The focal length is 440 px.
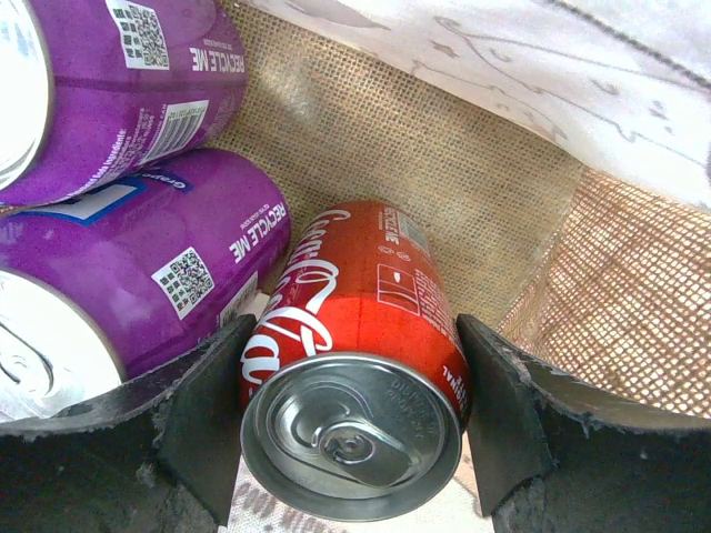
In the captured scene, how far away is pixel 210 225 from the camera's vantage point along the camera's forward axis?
123mm

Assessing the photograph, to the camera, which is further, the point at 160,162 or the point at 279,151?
the point at 279,151

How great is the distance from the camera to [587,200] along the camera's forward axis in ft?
0.542

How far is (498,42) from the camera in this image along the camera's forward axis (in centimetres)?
8.9

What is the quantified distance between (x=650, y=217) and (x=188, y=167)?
14.3 centimetres

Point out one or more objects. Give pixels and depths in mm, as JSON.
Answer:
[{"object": "red Coca-Cola can", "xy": [372, 283], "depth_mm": 118}]

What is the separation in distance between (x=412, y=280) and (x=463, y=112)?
89 millimetres

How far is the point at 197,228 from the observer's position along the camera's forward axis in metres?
0.118

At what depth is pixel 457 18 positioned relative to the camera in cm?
8.5

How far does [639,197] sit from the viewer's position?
0.449 feet

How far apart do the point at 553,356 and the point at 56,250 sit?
138 mm

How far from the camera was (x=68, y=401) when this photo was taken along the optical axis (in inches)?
3.98

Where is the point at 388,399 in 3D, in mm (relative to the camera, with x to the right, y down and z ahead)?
(6, 31, 100)

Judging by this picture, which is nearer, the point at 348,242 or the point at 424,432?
the point at 424,432

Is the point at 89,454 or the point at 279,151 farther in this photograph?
the point at 279,151

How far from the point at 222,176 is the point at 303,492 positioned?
10.0 centimetres

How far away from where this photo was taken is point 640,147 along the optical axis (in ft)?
0.334

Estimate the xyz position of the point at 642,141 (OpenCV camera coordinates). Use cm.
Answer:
(6.4, -2.8, 9.8)
